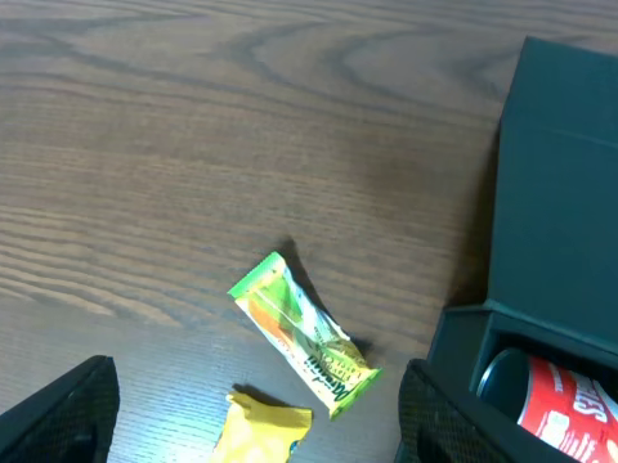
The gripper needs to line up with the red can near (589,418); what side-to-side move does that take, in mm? 164 mm right
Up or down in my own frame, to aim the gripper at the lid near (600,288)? Down
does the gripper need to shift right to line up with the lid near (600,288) Yes
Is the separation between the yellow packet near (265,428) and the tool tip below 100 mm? No
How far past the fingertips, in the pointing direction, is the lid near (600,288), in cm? Approx. 13.5 cm
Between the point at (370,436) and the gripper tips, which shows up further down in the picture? The point at (370,436)
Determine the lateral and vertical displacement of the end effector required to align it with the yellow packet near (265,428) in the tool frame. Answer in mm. 7 mm right, then 181 mm down
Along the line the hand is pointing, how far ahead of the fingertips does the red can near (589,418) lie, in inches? Approx. 2.8 in
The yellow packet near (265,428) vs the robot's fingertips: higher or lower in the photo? Lower
